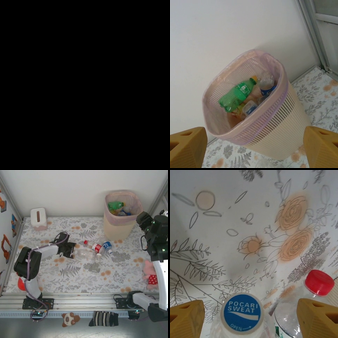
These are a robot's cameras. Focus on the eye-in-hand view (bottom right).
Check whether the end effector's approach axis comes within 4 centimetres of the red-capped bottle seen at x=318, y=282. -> no
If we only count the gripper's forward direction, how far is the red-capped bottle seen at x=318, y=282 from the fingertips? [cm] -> 7
